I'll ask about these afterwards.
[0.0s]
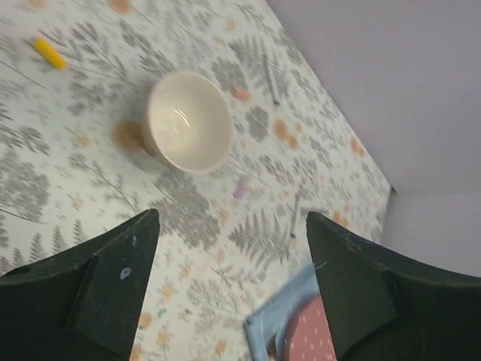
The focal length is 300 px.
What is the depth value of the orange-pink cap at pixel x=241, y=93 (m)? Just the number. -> 0.477
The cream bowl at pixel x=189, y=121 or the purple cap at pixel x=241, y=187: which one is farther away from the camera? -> purple cap
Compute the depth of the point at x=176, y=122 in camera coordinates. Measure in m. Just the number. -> 0.375
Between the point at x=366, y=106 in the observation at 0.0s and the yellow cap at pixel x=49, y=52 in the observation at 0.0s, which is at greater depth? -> point at x=366, y=106 in the observation at 0.0s
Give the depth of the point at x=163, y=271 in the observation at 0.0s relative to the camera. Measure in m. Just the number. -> 0.372
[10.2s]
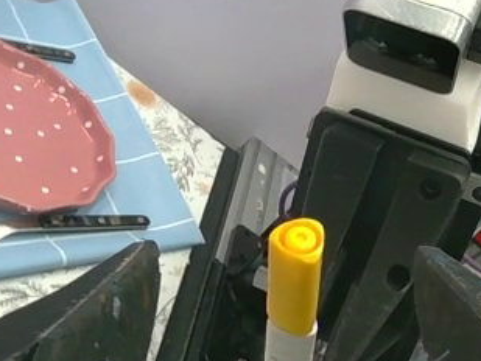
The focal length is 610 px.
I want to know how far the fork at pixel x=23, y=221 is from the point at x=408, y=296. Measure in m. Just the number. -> 0.358
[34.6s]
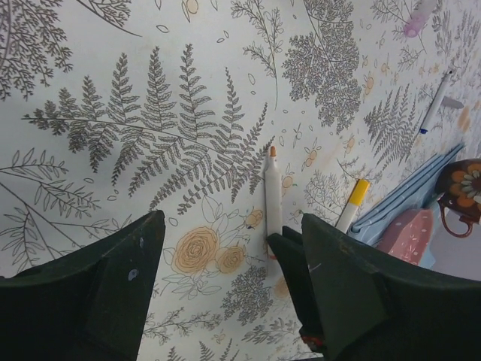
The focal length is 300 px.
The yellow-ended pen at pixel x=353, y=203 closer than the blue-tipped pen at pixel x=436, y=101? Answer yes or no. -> yes
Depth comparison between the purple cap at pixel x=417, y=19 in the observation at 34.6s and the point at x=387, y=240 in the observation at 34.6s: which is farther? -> point at x=387, y=240 in the observation at 34.6s
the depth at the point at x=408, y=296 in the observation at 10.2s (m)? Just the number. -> 0.222
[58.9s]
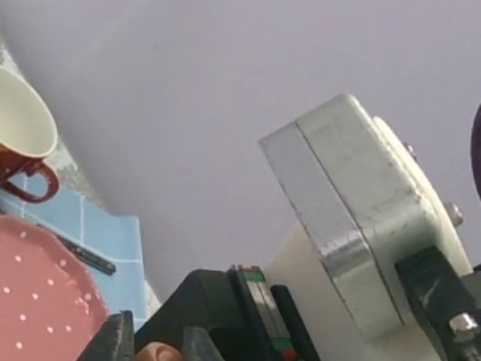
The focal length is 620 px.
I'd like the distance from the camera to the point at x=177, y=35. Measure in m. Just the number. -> 0.763
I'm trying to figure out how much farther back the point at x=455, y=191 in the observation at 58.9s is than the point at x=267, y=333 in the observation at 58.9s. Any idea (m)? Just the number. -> 0.509
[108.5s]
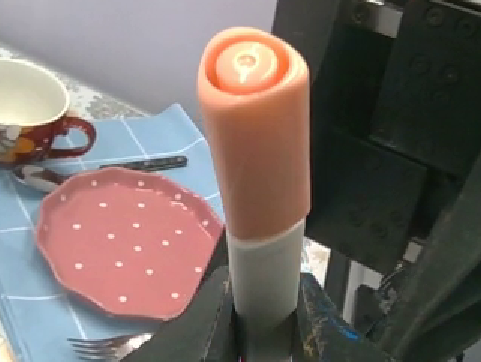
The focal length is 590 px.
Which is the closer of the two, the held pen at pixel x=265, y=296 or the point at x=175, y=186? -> held pen at pixel x=265, y=296
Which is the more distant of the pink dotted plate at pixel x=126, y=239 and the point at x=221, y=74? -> pink dotted plate at pixel x=126, y=239
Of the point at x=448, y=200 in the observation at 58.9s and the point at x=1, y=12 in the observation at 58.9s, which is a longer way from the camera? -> point at x=1, y=12 in the observation at 58.9s
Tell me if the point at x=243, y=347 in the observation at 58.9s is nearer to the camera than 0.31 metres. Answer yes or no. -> yes
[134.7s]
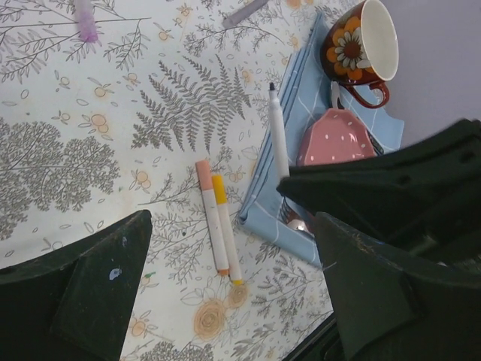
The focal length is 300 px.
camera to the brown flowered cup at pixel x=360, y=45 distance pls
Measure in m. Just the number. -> 0.371
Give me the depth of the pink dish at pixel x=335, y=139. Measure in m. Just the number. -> 0.446
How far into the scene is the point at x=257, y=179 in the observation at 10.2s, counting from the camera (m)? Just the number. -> 0.791
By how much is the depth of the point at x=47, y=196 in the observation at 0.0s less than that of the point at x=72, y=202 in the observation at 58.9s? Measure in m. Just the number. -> 0.424
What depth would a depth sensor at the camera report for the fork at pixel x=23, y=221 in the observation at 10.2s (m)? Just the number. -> 0.495
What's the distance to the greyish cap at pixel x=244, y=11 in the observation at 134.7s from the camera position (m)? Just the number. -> 0.352
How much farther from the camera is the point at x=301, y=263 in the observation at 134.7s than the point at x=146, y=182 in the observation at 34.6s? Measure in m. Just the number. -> 0.228
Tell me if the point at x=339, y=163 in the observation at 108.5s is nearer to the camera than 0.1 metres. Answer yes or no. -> no
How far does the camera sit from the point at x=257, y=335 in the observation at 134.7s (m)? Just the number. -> 0.349
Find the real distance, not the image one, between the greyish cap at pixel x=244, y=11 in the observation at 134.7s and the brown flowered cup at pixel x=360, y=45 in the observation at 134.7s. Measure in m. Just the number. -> 0.153
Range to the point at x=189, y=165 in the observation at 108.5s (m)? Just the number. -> 0.727
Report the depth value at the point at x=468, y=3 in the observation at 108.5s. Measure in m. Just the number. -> 0.166
